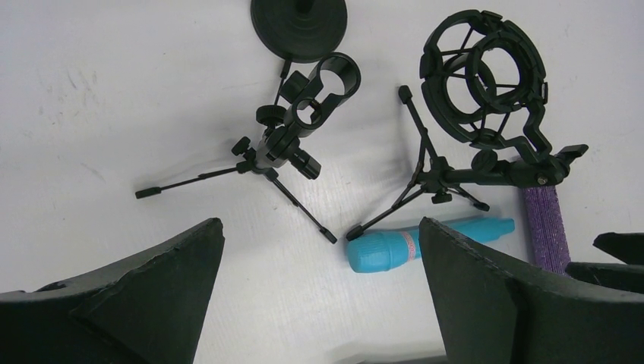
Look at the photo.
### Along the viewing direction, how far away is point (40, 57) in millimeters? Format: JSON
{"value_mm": 316}

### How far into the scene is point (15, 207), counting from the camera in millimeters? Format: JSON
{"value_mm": 310}

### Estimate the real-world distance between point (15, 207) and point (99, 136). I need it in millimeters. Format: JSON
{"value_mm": 99}

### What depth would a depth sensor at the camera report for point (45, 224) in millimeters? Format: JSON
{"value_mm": 316}

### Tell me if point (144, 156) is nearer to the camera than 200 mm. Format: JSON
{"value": false}

